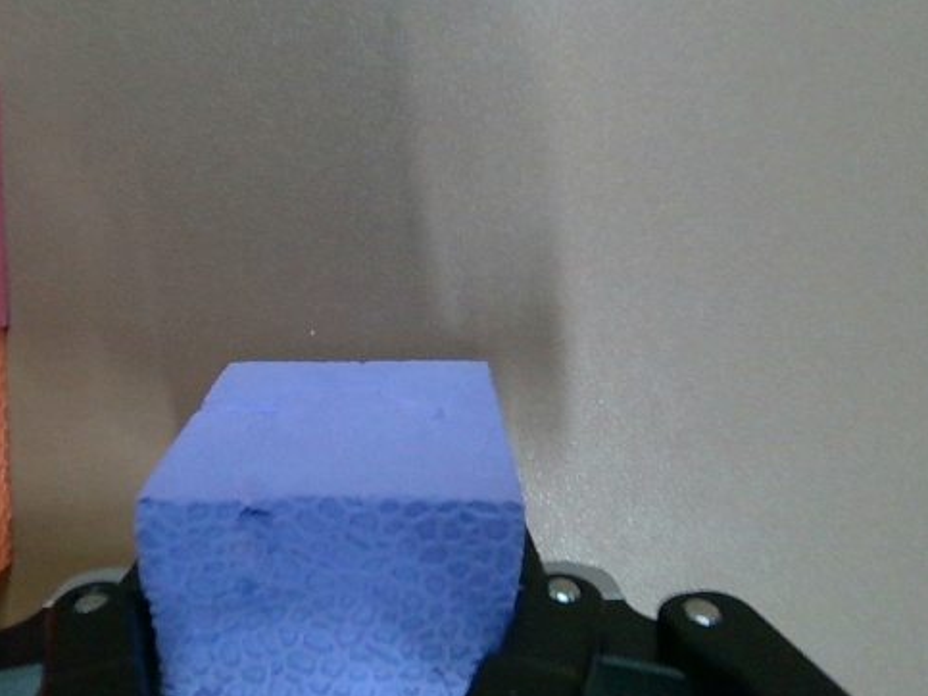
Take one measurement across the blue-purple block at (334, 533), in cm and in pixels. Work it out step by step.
Actual span ≈ 5.9 cm
Opposite edges: (137, 533), (523, 533)
Apparent span = 523 - 137 = 386 px
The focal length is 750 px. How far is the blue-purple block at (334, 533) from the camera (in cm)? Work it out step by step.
Distance from the camera = focal length * actual span / apparent span = 750 * 5.9 / 386 = 11.5 cm
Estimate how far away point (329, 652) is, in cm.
11.6
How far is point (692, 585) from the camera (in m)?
0.18
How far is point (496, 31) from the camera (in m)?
0.17
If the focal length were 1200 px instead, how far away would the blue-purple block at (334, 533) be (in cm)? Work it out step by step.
Distance from the camera = focal length * actual span / apparent span = 1200 * 5.9 / 386 = 18.3 cm
